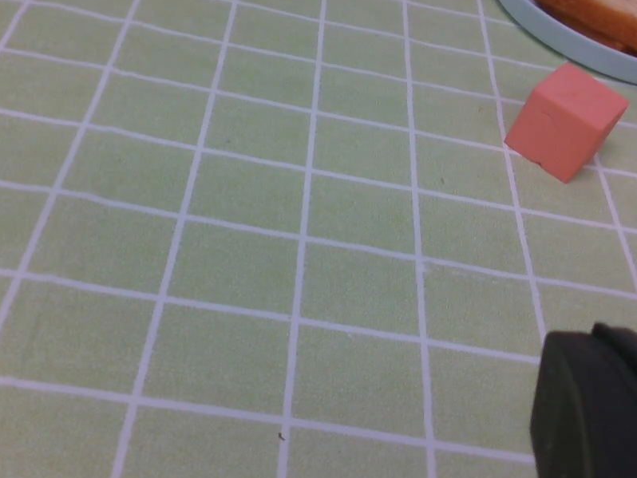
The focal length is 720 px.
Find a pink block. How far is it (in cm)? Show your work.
Pixel: (564, 122)
Edges: (536, 163), (594, 78)
Apparent size = √((594 - 536)² + (163 - 78)²) = 103 px
Physical size ≈ 4.7 cm
Depth = focal length × physical size / apparent size = 720 × 4.7 / 103 = 32.9 cm
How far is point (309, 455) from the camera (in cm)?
22.5
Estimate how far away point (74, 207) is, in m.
0.274
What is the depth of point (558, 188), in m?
0.346
